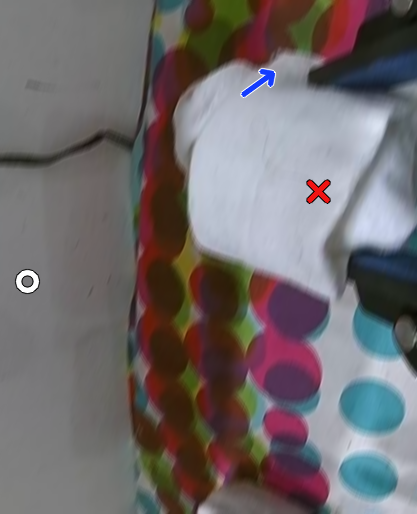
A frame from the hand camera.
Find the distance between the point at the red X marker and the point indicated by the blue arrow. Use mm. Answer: 34 millimeters
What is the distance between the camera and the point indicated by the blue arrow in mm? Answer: 100 millimeters
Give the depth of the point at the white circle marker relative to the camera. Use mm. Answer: 169 millimeters
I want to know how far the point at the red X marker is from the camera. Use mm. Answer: 91 millimeters
